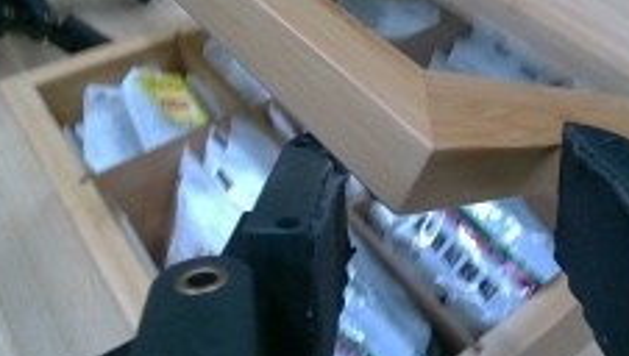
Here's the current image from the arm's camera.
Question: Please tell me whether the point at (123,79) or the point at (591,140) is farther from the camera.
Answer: The point at (123,79)

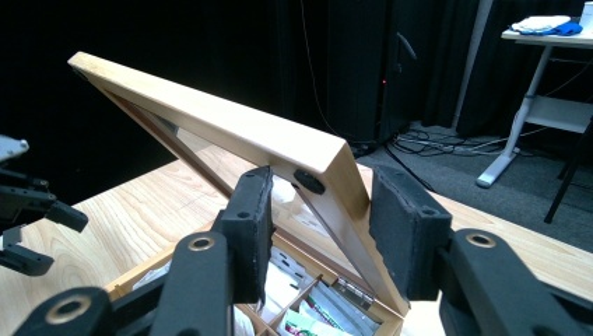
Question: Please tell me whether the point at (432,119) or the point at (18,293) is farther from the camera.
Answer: The point at (432,119)

